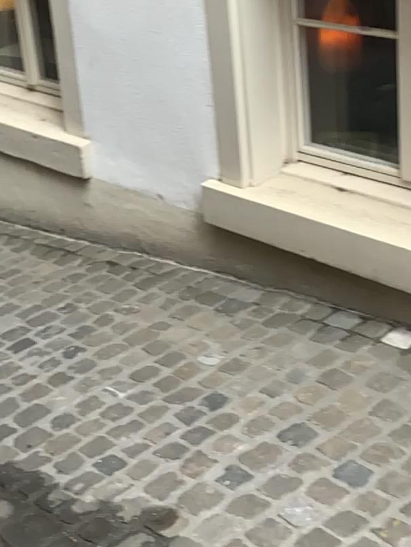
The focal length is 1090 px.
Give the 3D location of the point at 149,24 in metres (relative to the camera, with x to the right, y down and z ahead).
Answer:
(-0.20, -0.88, 3.80)

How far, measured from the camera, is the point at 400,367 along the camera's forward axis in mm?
3116

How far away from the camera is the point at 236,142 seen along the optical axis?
3626 millimetres

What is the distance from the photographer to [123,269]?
13.5 ft

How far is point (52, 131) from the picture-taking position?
452 cm

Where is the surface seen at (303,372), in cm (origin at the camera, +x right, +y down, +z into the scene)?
(28, 28, 317)

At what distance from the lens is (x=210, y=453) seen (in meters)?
2.87

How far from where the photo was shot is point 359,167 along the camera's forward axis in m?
3.69

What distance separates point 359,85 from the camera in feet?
13.3

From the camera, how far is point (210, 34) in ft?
11.5

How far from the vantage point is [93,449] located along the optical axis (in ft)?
9.77
